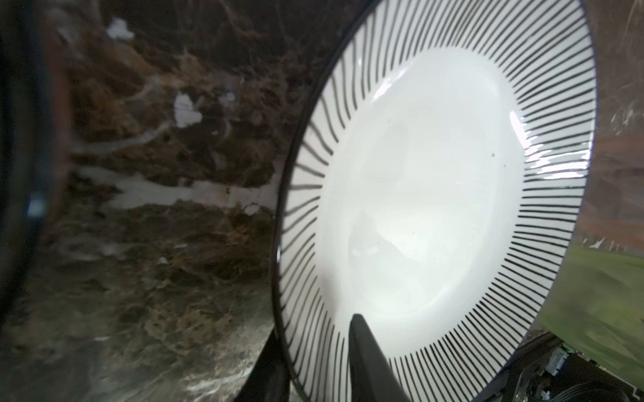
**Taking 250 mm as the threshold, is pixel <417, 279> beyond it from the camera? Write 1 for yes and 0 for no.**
0

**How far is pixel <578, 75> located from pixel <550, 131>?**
2.8 cm

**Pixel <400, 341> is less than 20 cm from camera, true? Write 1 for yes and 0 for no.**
1

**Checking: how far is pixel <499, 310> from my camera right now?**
15.4 cm

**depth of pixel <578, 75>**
11.3 cm

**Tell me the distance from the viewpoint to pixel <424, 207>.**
12.0 cm

